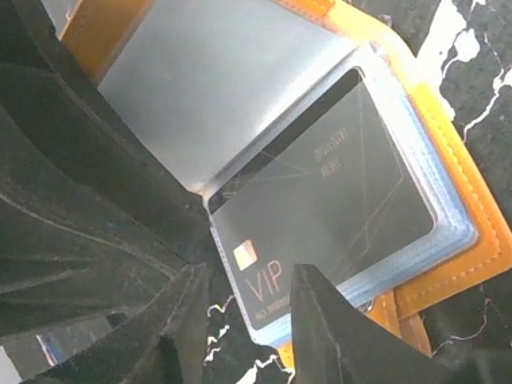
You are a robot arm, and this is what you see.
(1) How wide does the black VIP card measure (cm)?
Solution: About 5.2 cm, judging by the image.
